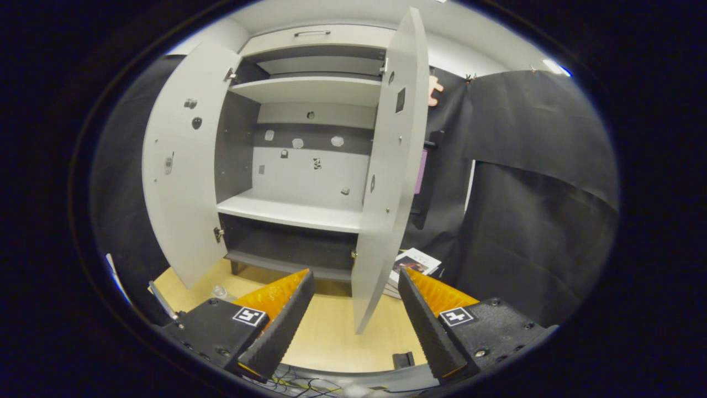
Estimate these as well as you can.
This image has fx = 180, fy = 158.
The z-distance from the camera to the cabinet shelves located at column 293, row 213 is 53.8 centimetres.
From the camera's viewpoint, the farther of the point at column 390, row 237 and the point at column 363, row 235 is the point at column 363, row 235.
Relative to the camera, the point at column 362, row 124 is deeper than the point at column 246, row 310 by 58.7 centimetres.
When the point at column 264, row 260 and the point at column 311, row 90 are compared by camera distance, the farther is the point at column 264, row 260.
As the crow flies, the point at column 311, row 90 to the cabinet shelves located at column 293, row 213 is 46.3 centimetres.
Along the camera's viewing axis, the point at column 329, row 279 is 54.9 centimetres out.
